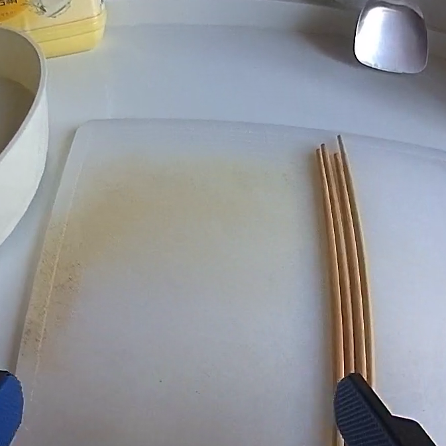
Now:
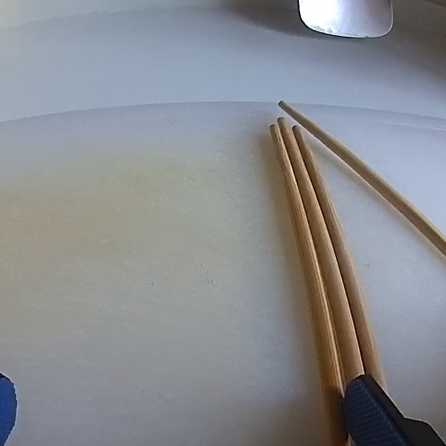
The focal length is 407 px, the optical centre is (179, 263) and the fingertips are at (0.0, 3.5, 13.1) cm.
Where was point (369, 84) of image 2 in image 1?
[397, 117]
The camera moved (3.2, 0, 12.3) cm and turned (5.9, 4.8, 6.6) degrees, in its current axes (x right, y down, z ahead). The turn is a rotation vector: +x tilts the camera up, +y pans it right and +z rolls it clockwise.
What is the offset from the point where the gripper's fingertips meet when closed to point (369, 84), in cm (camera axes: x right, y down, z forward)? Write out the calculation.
In image 1: (397, 117)
Lens distortion: too large to triangulate
Estimated depth ≈ 25.8 cm
Right of the camera ≈ 14.1 cm
Down from the camera ≈ -13.3 cm
Offset = (right, down, depth) - fingertips = (14.1, -13.3, 25.8) - (0.0, 3.5, 13.1) = (14.1, -16.8, 12.7) cm
Would closing now pinch that exact spot? no
